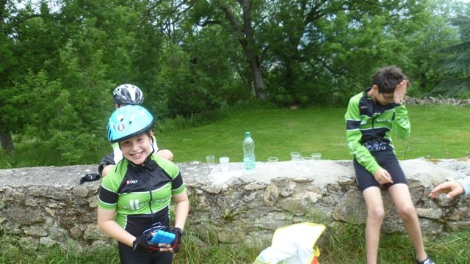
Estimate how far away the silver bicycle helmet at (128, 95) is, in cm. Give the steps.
Edge pixels: (112, 94), (143, 94)
Real size ~ 27.2 cm
Size in the image = 143 - 112 = 31 px
Focal length ~ 360 px
Depth = focal length * real size / size in the image = 360 * 27.2 / 31 = 315.9 cm
